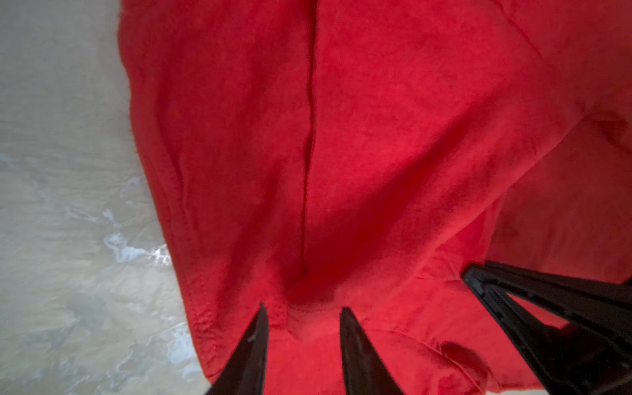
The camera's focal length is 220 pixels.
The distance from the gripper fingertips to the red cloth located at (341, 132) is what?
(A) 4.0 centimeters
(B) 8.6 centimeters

B

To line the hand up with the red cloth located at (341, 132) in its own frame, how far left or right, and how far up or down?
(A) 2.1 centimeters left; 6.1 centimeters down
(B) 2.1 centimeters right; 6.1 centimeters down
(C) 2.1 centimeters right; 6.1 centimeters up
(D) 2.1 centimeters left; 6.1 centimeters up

C

